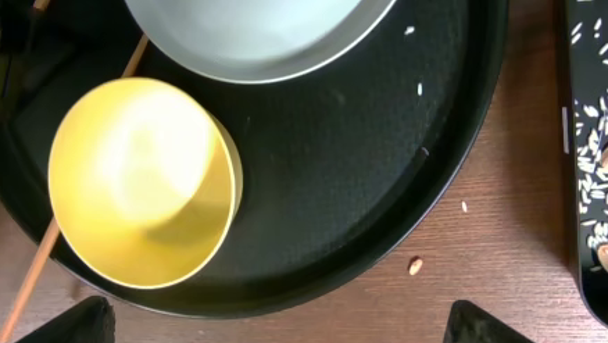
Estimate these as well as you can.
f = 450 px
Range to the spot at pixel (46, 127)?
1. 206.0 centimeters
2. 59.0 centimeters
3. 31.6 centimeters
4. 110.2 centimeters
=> 3
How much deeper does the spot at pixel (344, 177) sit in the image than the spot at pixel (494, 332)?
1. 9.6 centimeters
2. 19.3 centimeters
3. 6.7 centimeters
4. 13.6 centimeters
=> 2
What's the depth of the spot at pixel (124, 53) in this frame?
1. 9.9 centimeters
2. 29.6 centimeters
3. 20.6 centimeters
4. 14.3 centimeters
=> 2
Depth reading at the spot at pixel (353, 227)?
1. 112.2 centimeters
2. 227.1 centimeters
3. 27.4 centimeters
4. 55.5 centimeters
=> 3
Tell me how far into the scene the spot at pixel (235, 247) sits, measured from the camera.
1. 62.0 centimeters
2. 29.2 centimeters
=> 2
